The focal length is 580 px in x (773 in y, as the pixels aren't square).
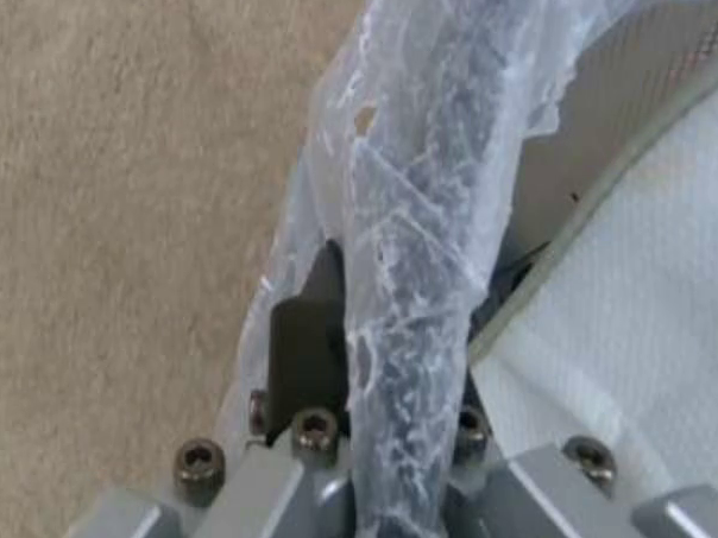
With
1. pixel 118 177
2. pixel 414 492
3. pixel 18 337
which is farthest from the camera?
pixel 118 177

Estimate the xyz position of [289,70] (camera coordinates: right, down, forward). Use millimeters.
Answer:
(-48, -100, 390)

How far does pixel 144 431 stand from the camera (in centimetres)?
32.5

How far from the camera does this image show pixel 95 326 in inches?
12.75

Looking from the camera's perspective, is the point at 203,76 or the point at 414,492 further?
the point at 203,76

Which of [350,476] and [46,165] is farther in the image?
[46,165]

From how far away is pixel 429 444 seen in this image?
0.103m

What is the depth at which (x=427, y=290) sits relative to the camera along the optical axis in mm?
105

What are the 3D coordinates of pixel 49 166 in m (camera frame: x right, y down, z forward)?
(-0.183, -0.046, 0.325)

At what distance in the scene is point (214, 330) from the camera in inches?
13.81

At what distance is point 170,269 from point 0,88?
12.8 centimetres

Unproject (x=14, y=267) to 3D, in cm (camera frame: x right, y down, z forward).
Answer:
(-19.7, -0.1, 31.0)

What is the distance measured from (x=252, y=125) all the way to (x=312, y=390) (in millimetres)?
281

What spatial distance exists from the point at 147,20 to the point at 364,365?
12.70 inches

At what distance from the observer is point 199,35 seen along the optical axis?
0.375m

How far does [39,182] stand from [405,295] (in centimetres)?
29.5

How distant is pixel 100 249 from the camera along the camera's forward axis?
13.03 inches

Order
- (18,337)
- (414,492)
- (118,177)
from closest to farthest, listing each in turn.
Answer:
(414,492), (18,337), (118,177)

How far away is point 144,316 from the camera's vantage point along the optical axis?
1.101 ft

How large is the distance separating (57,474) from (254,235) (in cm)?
15.7

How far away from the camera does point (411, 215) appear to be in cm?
10.6

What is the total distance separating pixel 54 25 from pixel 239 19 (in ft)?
0.383

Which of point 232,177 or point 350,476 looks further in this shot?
point 232,177
